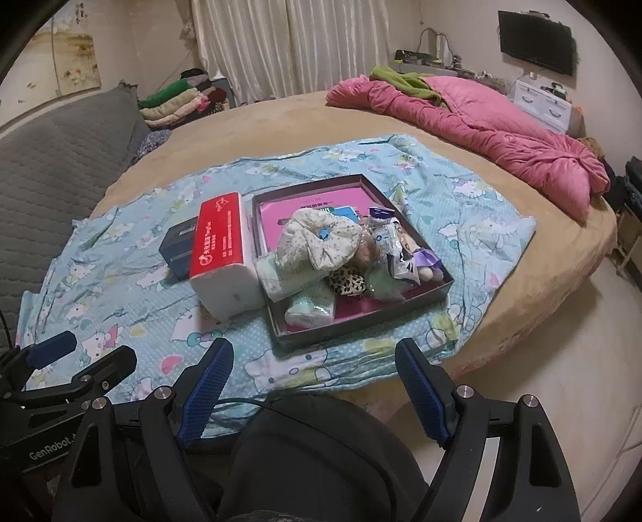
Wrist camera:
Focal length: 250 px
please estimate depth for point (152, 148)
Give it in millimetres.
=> 1089 millimetres
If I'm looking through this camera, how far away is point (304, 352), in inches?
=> 10.6 inches
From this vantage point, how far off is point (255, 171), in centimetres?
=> 61.4 centimetres
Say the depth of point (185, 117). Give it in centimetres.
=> 144.7 centimetres
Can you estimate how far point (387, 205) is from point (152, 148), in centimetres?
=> 143.1 centimetres
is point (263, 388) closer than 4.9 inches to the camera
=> no
